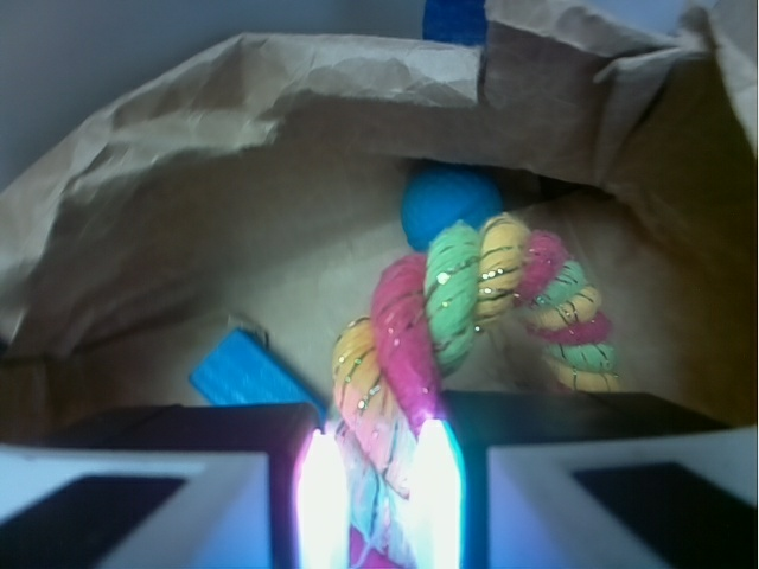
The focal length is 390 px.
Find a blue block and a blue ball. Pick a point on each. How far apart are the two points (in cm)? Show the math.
Blue block: at (238, 373), depth ~ 15.9 cm
Blue ball: at (446, 195), depth ~ 14.6 cm
Gap in the image plane ~ 10.7 cm
Depth gap = 15.9 - 14.6 = 1.3 cm
Straight-line distance = sqrt(gap in the image plane**2 + depth gap**2) = sqrt(10.7**2 + 1.3**2) = 10.8 cm
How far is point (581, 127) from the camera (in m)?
0.09
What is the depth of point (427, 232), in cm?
14.8
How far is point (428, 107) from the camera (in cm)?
9.8
